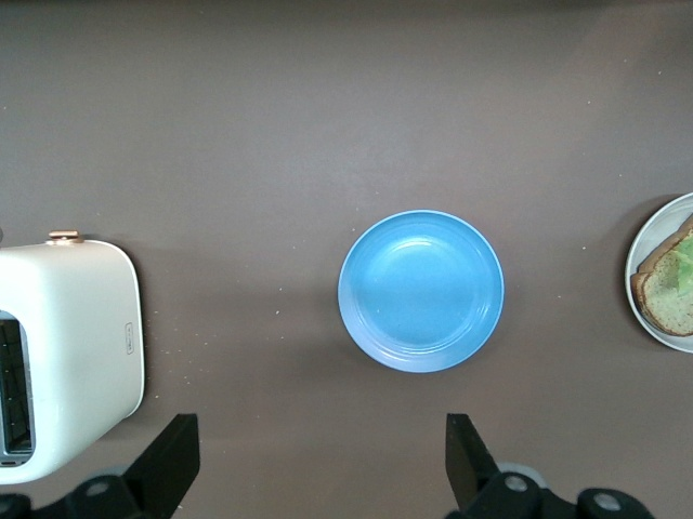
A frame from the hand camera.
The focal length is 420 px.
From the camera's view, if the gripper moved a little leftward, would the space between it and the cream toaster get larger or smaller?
smaller
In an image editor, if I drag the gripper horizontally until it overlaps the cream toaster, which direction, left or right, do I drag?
left
